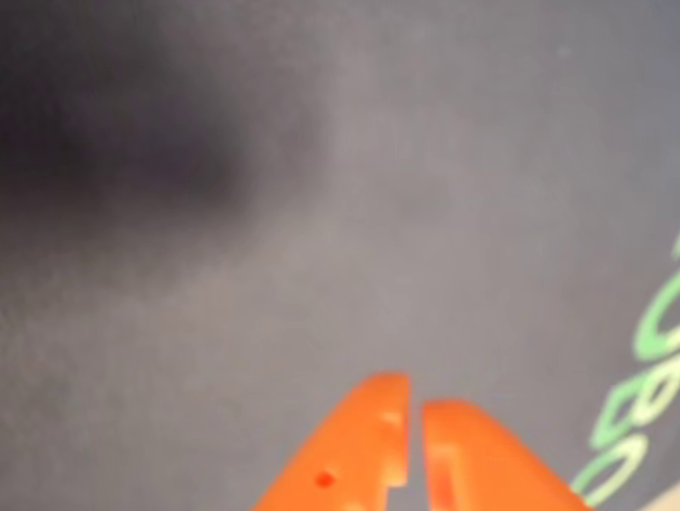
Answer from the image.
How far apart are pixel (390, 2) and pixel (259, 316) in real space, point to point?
The distance is about 11.1 cm.
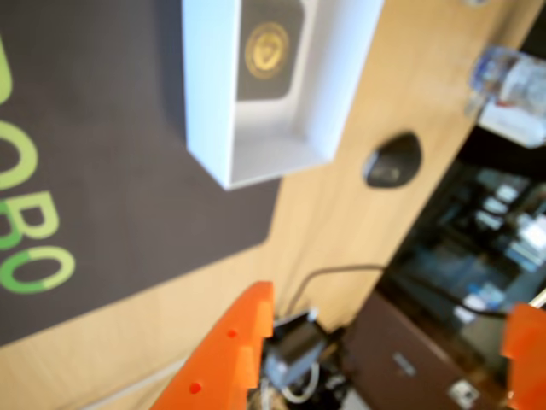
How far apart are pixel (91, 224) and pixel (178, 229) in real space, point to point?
The distance is about 8.0 cm.
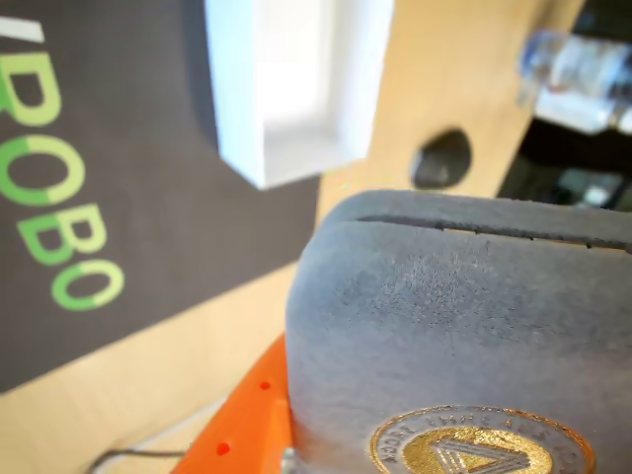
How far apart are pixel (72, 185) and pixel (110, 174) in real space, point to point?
The distance is about 2.6 cm.
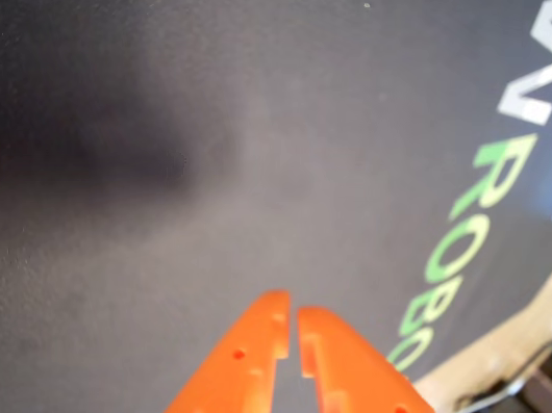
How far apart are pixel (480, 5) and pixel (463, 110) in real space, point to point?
The distance is about 7.1 cm.
